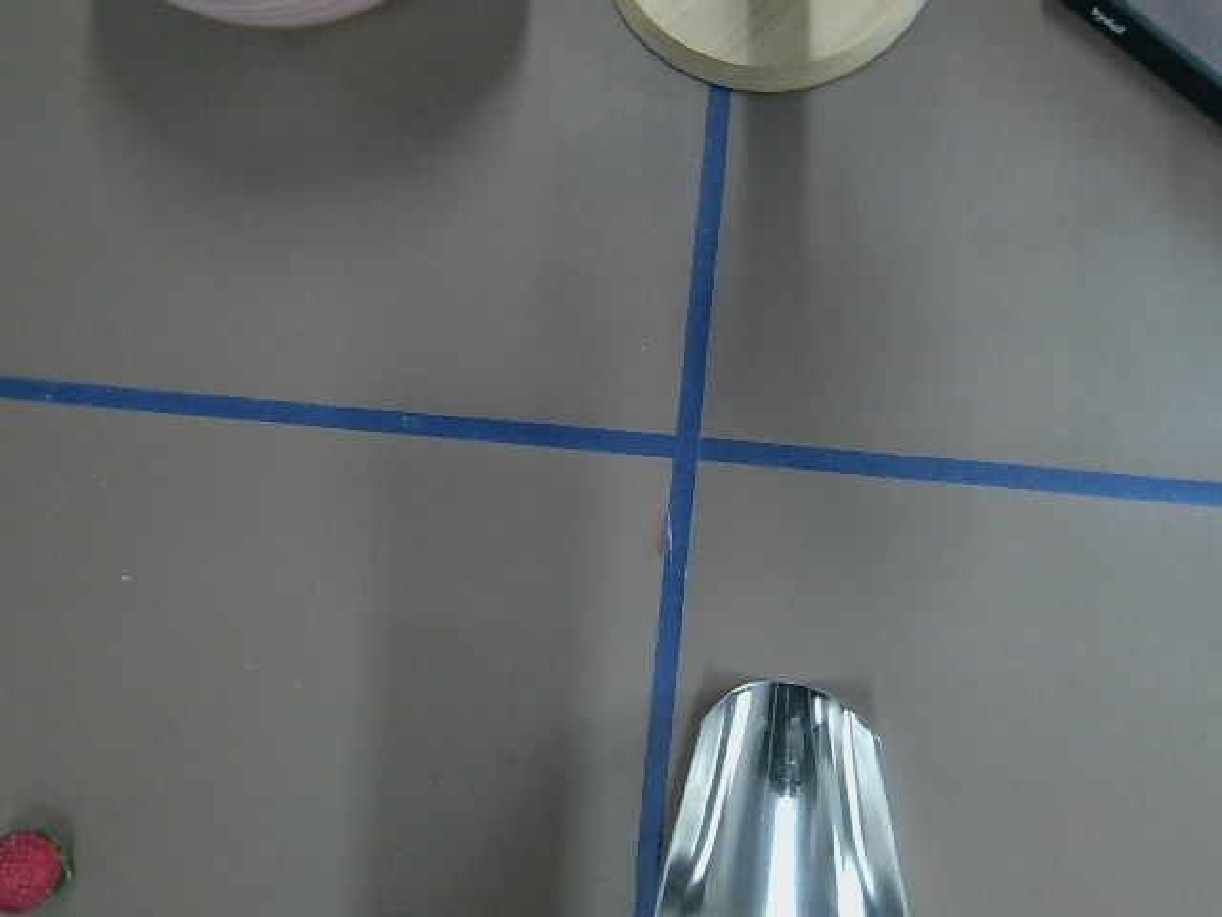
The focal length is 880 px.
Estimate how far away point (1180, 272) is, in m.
0.37
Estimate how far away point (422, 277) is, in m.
0.39
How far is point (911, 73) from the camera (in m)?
0.38
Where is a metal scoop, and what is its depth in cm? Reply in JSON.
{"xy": [783, 830], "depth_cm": 34.3}
